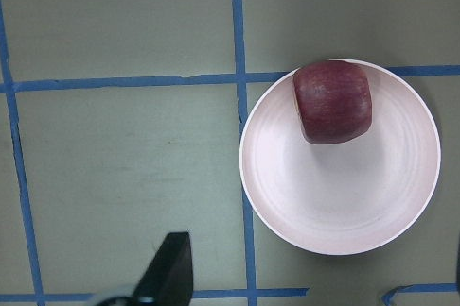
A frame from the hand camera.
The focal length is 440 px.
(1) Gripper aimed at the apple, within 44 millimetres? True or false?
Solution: True
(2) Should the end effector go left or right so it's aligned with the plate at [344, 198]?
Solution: Right
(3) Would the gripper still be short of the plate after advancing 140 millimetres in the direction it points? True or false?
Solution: True
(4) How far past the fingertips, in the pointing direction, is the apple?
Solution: About 224 millimetres
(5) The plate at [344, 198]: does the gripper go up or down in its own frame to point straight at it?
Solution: Down
